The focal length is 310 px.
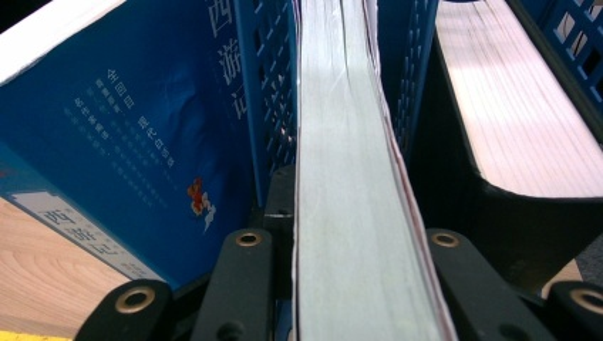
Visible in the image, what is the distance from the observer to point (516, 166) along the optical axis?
0.301 feet

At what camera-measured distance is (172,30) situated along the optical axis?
0.15m

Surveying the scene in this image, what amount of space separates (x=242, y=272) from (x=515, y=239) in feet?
0.29

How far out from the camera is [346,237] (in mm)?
67

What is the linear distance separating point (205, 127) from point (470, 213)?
151mm

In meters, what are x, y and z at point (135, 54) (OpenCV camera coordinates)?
(-0.070, -0.049, 0.131)

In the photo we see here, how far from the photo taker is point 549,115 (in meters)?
0.10

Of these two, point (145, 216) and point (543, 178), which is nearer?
point (543, 178)

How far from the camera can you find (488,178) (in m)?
0.09

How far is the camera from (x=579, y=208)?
0.273 ft

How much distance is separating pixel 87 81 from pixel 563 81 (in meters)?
0.17

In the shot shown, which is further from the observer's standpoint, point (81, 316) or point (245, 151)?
point (81, 316)

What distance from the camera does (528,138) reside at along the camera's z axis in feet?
0.33

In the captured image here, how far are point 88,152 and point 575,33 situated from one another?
9.43 inches

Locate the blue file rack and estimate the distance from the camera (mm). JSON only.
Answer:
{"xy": [266, 93], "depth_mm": 179}

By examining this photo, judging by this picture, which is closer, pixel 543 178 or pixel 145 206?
pixel 543 178

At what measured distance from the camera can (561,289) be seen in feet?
0.20

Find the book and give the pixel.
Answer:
(356, 186)

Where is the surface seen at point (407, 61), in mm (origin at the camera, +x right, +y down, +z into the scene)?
(69, -70, 199)
